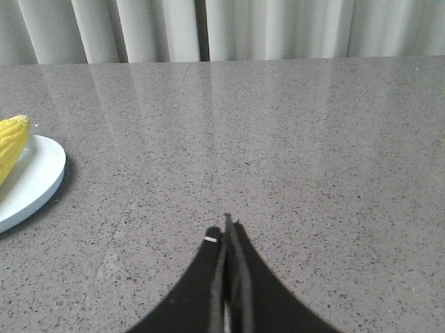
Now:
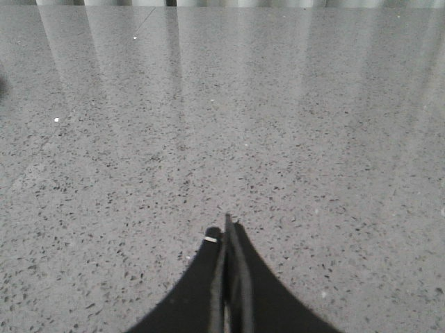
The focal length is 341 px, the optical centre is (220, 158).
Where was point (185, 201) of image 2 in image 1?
hidden
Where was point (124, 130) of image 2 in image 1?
[174, 216]
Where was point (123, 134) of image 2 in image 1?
[174, 221]
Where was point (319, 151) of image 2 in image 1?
[333, 241]
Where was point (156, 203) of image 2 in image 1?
hidden
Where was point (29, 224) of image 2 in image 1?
[114, 313]
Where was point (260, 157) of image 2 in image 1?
[284, 248]
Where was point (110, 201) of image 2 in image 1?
hidden
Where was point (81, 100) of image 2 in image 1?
[138, 183]
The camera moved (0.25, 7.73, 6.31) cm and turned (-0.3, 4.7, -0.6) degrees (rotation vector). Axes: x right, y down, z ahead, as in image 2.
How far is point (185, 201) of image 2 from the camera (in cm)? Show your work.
Match in image 1: hidden, so can't triangulate
Estimated depth: about 20.3 cm
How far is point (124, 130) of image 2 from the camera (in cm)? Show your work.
Match in image 1: (174, 216)
Lens distortion: small
Without the rotation = (174, 216) rotated by (0.3, -4.7, 0.6) degrees = (145, 214)
Parallax in y = 214 - 130 = 84 px
Pixels from centre = 214 - 158 = 56 px
Depth = (focal length * move down - pixels from centre * move ahead) / parallax = (341 * 7.73 - 56 * 6.31) / 84 = (2635.93 - 353.36) / 84 = 2282.57 / 84 = 27.2 cm
